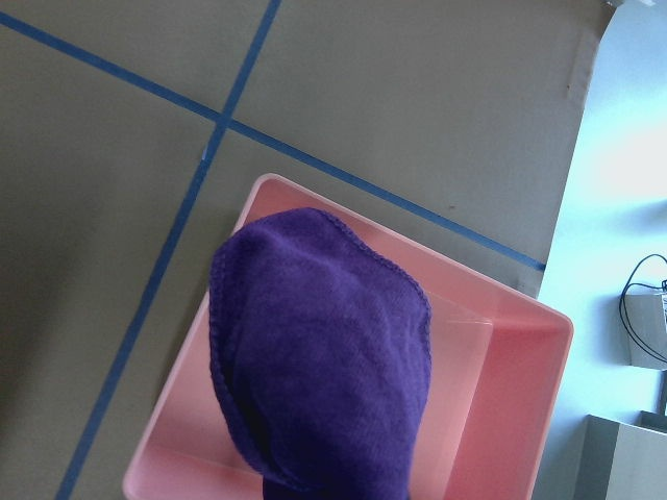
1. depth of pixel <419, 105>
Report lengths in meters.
0.538
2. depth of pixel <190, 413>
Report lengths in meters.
0.423
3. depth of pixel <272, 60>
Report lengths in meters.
0.483
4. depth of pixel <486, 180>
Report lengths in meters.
0.560
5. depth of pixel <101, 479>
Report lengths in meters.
0.397
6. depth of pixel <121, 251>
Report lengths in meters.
0.419
